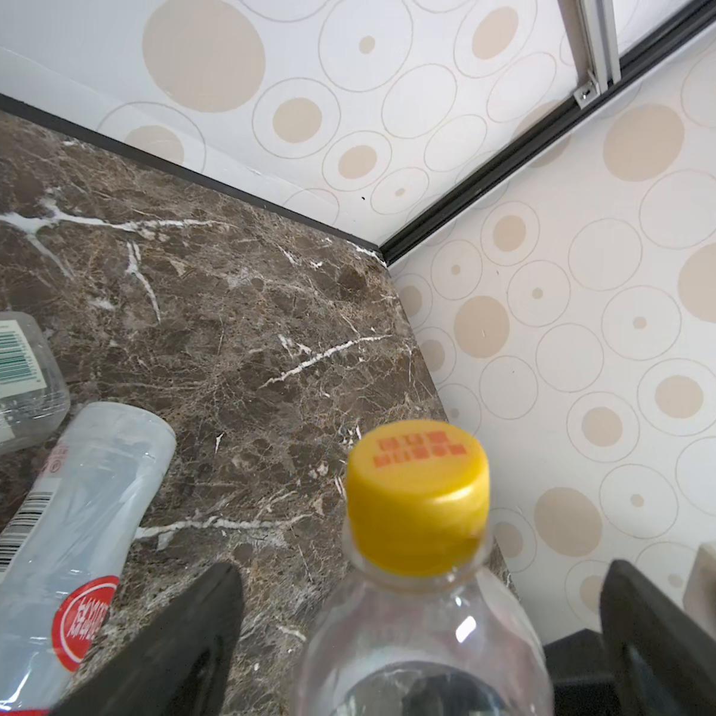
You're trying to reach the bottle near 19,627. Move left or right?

left

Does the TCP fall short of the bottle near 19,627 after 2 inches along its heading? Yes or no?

No.

